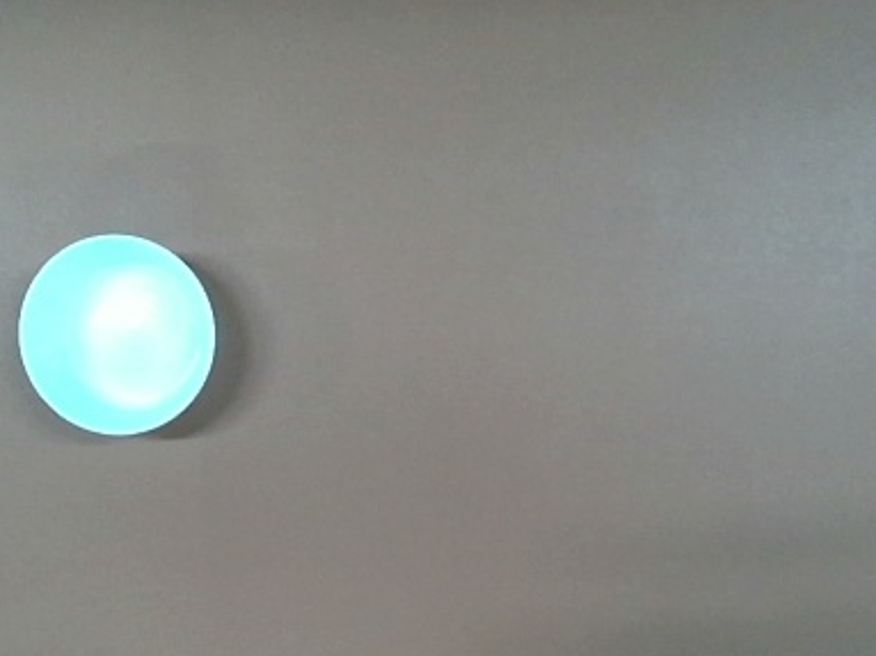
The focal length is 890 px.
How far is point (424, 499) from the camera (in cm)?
57.6
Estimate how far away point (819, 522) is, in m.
0.57
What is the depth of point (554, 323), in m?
0.56
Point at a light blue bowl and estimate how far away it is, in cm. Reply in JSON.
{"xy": [117, 323], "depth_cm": 56.2}
